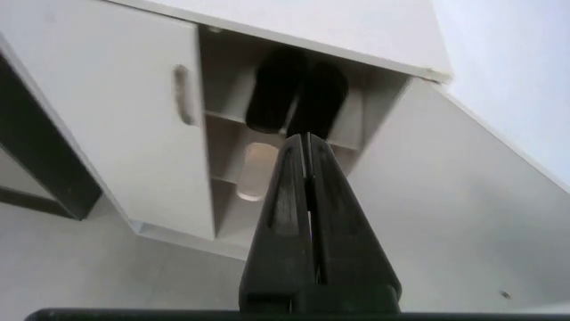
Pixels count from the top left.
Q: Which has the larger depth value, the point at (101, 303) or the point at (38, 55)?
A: point at (101, 303)
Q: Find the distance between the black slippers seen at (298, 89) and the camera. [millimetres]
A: 512
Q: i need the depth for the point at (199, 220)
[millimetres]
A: 761
